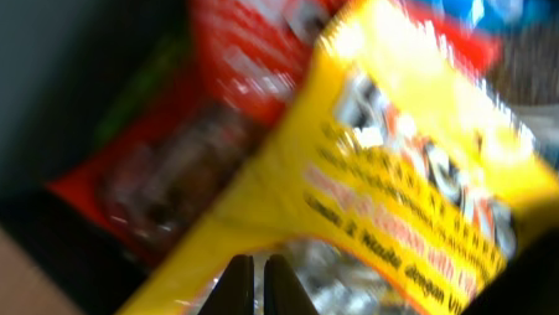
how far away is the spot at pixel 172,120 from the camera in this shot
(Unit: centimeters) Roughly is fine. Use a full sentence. The estimated depth of the spot at pixel 172,120 from the camera is 16 centimeters.
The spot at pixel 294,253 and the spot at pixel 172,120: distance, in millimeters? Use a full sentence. The 3D distance between the spot at pixel 294,253 and the spot at pixel 172,120 comes to 74 millimeters.
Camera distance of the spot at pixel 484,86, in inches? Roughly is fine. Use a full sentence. From the viewpoint of this photo, the spot at pixel 484,86 is 5 inches away.
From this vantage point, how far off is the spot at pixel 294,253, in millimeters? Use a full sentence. The depth of the spot at pixel 294,253 is 121 millimeters.
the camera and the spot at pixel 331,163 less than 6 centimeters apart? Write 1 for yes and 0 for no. 0
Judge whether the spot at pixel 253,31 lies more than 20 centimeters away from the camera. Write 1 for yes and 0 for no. 0
